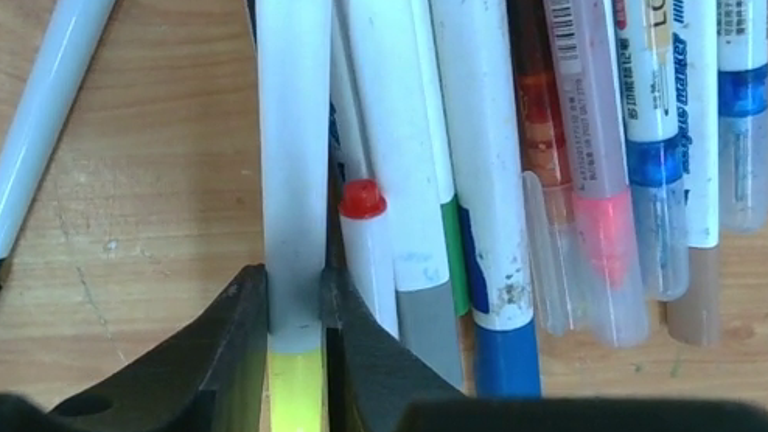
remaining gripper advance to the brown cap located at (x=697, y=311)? Approx. 0.006 metres.
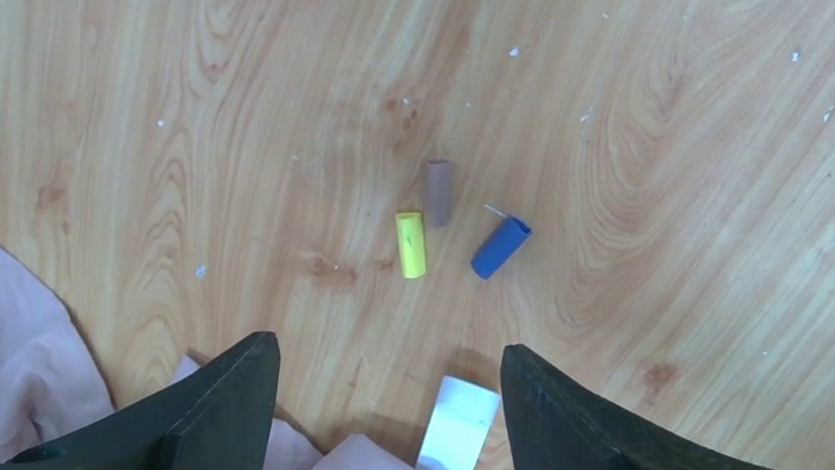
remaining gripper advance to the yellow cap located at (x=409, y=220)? Approx. 0.115 metres.
